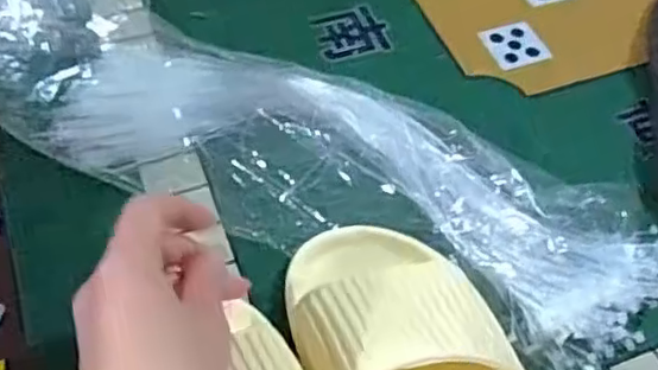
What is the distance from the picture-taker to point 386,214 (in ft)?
1.525

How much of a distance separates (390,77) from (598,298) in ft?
0.754

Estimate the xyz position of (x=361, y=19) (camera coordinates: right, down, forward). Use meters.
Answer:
(0.026, -0.129, 0.588)

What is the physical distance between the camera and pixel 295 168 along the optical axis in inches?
19.11

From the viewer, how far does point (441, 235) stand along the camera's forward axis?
17.68 inches

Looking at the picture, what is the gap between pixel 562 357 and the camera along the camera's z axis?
15.85 inches

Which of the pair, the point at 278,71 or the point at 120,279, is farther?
the point at 278,71

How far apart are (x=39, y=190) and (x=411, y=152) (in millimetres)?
236

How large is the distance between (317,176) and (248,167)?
0.044 metres

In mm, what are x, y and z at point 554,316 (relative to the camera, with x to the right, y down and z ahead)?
(122, 71, 399)

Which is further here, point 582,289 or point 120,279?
point 582,289

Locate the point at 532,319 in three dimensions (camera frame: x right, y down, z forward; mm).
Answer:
(112, 74, 406)

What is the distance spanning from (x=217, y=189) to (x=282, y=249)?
0.059 m

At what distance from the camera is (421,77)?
552 mm

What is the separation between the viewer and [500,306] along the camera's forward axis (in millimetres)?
421

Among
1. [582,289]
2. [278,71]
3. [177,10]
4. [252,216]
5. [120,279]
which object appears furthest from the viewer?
[177,10]

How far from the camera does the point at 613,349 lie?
0.412 meters

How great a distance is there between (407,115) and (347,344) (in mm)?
194

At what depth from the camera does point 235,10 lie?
60.1 cm

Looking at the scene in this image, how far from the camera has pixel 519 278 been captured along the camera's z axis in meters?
0.420

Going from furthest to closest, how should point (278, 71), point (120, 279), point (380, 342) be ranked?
point (278, 71), point (380, 342), point (120, 279)

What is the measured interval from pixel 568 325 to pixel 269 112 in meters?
0.237

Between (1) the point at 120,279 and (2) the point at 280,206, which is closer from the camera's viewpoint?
(1) the point at 120,279
